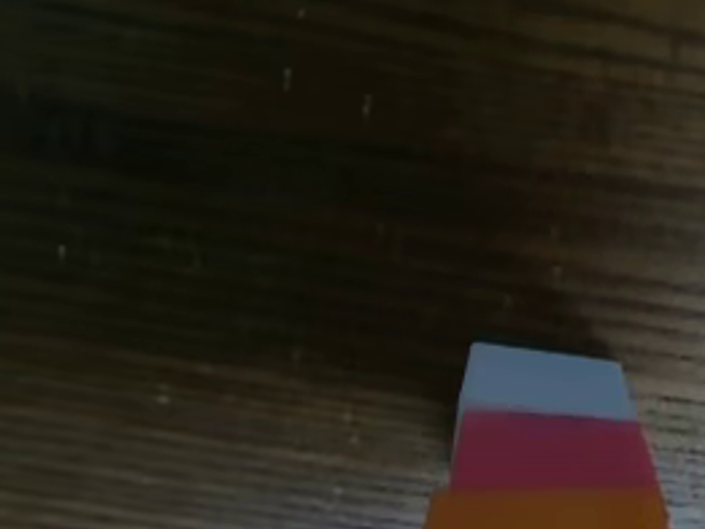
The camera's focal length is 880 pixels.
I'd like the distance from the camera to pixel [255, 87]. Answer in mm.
About 147 mm
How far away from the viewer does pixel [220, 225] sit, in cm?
About 15.2 cm
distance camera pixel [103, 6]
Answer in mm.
About 149 mm
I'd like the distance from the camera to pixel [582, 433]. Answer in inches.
About 4.3 in
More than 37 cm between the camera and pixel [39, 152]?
No
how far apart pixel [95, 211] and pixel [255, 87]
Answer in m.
About 0.034 m
